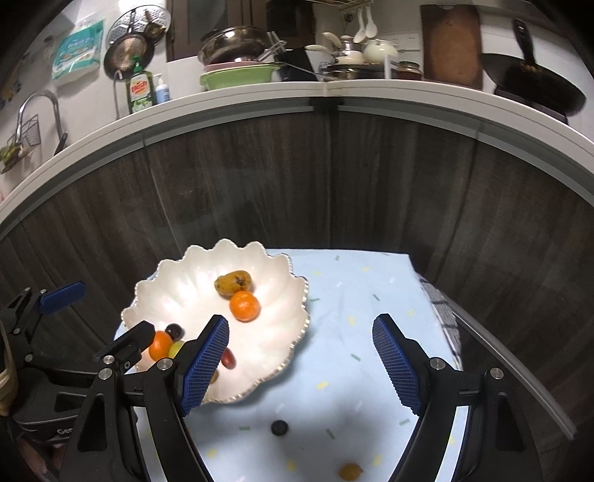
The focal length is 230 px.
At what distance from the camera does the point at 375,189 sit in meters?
0.482

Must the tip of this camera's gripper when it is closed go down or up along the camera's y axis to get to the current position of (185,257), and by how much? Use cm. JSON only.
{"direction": "up", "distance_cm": 3.3}

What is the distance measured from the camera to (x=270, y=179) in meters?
0.533

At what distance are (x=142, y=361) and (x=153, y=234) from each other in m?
0.313

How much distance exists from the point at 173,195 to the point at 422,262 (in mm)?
551

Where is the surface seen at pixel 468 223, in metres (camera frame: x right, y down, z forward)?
(0.282, -0.055, 0.307)

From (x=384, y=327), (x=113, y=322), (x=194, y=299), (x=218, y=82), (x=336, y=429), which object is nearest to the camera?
(x=384, y=327)

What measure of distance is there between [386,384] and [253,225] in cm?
47.3

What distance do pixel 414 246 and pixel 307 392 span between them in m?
0.356

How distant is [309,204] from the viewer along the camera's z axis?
2.076 ft

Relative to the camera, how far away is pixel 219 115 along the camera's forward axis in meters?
0.388

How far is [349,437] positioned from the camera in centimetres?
19.7

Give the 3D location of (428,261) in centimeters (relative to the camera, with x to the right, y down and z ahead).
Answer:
(26.1, 1.1, 41.8)

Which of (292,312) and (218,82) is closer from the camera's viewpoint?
(292,312)

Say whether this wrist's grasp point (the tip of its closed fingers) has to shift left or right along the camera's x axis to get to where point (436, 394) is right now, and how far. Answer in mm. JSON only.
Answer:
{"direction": "right", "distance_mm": 44}

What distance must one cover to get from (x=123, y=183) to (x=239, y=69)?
0.509 meters

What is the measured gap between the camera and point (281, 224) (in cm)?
62.2

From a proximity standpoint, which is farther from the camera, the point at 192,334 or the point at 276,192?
the point at 276,192

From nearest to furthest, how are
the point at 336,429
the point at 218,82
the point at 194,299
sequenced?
the point at 336,429 < the point at 194,299 < the point at 218,82

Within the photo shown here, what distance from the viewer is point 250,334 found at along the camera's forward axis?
1.032 ft

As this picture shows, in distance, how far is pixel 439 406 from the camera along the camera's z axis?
2.02 inches

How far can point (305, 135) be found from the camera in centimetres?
51.1

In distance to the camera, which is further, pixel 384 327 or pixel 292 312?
pixel 292 312

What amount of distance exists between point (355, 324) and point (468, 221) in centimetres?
25.7

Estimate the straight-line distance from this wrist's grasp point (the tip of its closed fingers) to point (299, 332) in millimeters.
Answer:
139

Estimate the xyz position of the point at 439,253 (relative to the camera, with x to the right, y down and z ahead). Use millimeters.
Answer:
(268, -4, 386)

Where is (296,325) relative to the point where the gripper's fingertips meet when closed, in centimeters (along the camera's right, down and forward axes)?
(-0.6, 5.1, 14.9)
